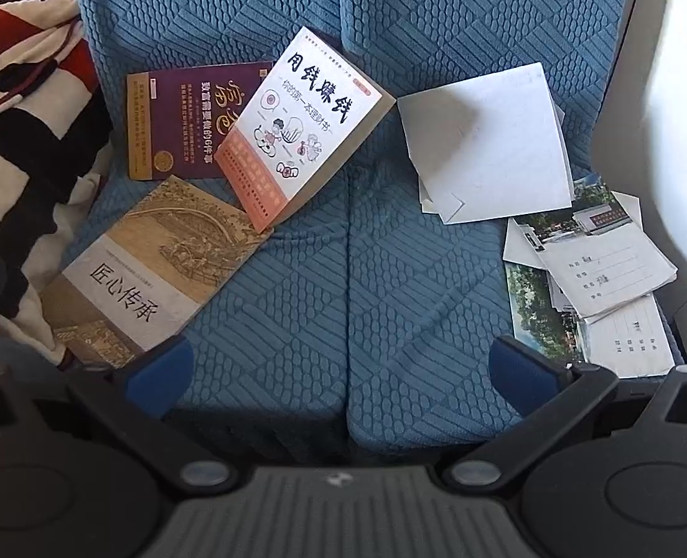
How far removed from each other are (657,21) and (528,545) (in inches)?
27.93

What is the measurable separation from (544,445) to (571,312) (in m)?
0.460

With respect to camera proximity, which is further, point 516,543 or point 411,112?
point 411,112

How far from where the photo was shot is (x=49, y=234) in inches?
20.24

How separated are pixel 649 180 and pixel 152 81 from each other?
29.28 inches

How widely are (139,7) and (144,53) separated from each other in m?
0.068

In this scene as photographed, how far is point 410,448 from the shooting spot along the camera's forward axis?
1.327ft

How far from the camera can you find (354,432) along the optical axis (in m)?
0.408

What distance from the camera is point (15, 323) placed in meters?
0.411

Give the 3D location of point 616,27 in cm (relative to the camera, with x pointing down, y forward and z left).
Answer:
(-30.6, 44.4, -34.8)

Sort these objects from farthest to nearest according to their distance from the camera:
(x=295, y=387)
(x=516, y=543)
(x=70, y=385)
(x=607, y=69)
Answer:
1. (x=607, y=69)
2. (x=295, y=387)
3. (x=70, y=385)
4. (x=516, y=543)

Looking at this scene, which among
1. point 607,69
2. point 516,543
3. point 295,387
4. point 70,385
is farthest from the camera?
point 607,69

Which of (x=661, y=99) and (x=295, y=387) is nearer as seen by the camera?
(x=295, y=387)

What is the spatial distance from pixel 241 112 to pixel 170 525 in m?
0.605

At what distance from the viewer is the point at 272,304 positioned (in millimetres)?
487

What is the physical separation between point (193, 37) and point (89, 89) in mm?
204

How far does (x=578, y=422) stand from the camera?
7.0cm

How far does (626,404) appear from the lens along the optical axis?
7.7 centimetres

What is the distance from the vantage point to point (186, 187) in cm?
59.0

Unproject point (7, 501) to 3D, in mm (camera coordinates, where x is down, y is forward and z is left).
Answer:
(31, 44, 44)

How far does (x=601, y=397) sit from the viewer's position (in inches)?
2.97

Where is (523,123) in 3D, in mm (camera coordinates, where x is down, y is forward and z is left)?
(-177, 490, -211)

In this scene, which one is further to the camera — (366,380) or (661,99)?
(661,99)
